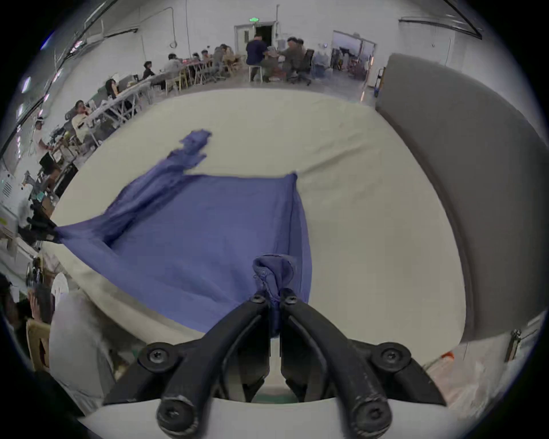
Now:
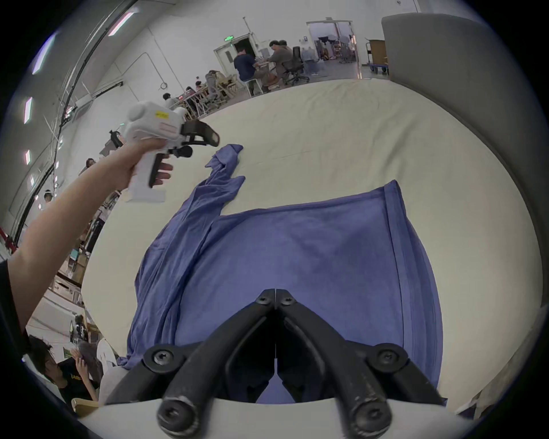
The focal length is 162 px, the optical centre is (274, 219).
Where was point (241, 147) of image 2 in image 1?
[210, 134]
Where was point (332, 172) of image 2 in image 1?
[264, 167]
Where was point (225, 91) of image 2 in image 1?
[228, 68]
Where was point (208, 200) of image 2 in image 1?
[174, 166]
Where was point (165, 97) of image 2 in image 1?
[169, 56]
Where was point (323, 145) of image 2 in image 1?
[269, 147]
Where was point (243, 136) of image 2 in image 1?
[218, 123]
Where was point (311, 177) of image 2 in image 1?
[248, 168]
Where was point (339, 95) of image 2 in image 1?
[313, 109]
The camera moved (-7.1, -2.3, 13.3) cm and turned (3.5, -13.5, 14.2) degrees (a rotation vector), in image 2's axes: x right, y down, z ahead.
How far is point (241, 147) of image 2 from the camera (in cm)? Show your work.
Same point in image 1: (210, 134)
Lens distortion: too large to triangulate
Estimated depth ≈ 46.1 cm
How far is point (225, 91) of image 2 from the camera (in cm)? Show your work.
Same point in image 1: (228, 68)
Lens distortion: too large to triangulate
Estimated depth ≈ 379.9 cm
